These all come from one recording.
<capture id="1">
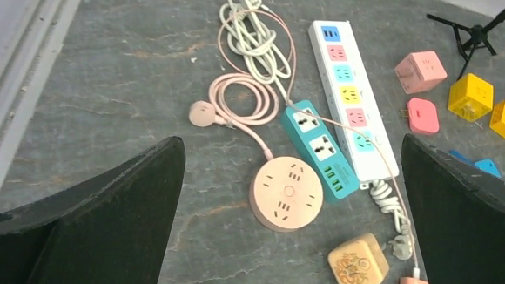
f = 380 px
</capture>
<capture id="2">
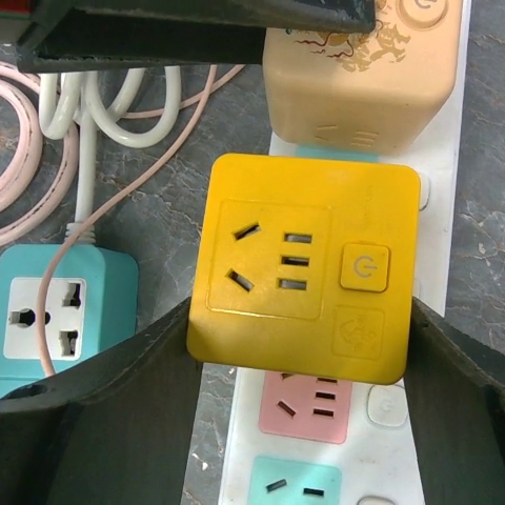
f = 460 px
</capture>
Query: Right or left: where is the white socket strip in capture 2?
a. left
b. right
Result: b
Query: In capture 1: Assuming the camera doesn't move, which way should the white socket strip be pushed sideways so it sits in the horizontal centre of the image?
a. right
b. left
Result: b
